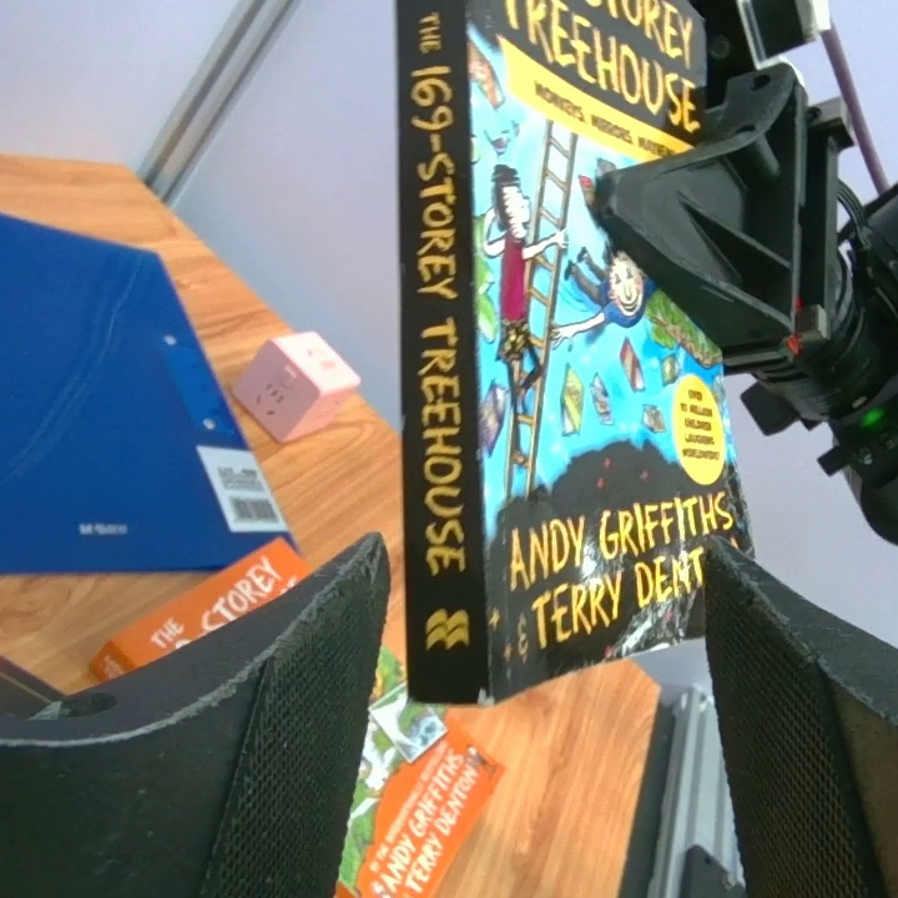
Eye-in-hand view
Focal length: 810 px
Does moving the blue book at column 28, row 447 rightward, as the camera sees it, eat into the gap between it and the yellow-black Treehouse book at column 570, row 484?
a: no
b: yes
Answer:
b
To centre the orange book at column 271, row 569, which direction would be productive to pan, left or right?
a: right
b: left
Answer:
b
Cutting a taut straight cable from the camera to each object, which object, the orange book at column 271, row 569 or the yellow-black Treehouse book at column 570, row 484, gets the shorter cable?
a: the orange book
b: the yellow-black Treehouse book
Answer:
b
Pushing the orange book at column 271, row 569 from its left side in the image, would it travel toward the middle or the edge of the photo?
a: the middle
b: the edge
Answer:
a
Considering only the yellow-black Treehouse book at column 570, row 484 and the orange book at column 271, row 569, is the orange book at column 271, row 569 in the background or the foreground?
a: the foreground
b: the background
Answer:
b
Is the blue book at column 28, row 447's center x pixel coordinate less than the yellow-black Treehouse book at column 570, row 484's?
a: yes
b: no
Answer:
a
